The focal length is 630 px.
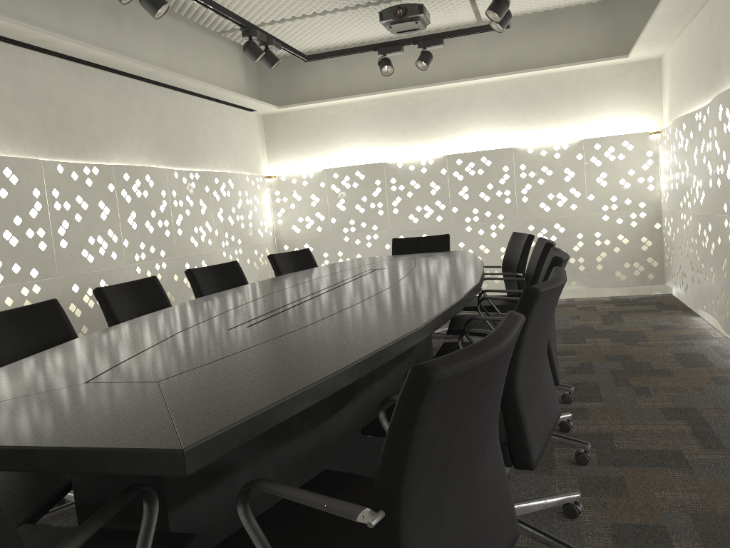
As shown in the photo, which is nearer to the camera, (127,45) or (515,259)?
(515,259)

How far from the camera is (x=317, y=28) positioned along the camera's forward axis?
5.20 m

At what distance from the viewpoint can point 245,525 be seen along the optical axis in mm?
989

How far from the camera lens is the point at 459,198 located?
5824 mm

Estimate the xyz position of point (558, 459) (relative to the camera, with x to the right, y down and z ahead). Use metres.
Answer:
(0.71, 0.68, 2.31)

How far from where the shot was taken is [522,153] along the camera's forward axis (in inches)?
222

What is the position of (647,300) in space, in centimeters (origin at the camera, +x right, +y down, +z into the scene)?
(239, 22, 535)

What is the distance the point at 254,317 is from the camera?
2060 millimetres

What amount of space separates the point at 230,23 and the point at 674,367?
3.92m

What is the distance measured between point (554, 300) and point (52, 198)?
118 inches

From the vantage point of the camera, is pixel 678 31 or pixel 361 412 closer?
pixel 361 412

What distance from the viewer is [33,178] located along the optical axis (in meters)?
3.39

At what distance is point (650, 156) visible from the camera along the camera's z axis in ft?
17.5

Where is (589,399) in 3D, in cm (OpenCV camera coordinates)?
(105, 58, 294)

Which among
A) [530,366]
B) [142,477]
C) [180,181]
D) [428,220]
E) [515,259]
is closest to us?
[142,477]

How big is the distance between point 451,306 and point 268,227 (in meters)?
4.48

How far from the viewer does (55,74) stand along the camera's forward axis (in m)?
3.69

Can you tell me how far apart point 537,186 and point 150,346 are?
4550 mm

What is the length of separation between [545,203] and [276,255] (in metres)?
2.75

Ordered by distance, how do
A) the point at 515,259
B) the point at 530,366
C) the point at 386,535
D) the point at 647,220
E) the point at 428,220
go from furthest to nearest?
the point at 428,220
the point at 647,220
the point at 515,259
the point at 530,366
the point at 386,535

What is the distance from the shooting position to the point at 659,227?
5523 millimetres

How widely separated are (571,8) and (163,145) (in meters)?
3.65
